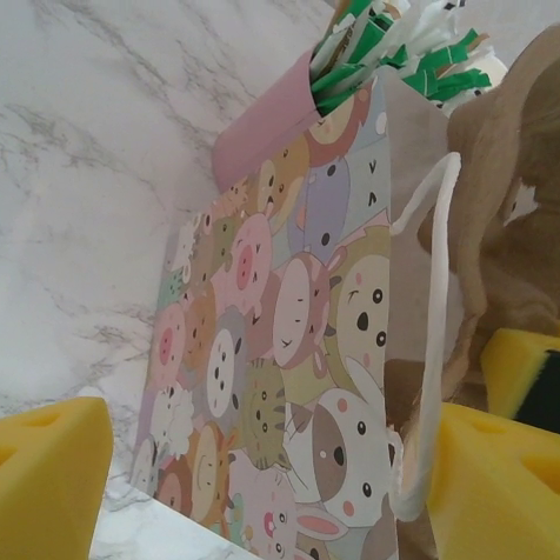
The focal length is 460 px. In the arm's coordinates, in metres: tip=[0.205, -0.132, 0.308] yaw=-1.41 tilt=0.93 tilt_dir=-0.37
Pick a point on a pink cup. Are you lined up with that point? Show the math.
Pink cup: at (284, 112)
Spot straight below the gripper: (42, 403)
Offset right in the picture ≈ 0.126 m
Offset up in the picture ≈ 0.221 m
Picture right, in the arm's axes = (cos(yaw), sin(yaw)) = (cos(-1.41), sin(-1.41)) = (0.160, -0.987)
Picture up, in the arm's axes = (-sin(yaw), cos(yaw)) = (0.987, 0.160)
Move = offset right * picture right + offset up * picture up = 0.126 * (0.160, -0.987) + 0.221 * (0.987, 0.160) = (0.238, -0.089) m
Goal = tip + move = (0.205, -0.132) + (0.238, -0.089) = (0.443, -0.221) m
Distance to move = sqrt(0.238^2 + (-0.089)^2) = 0.254 m
Lined up (within 0.02 m)? 0.254 >= 0.02, so no
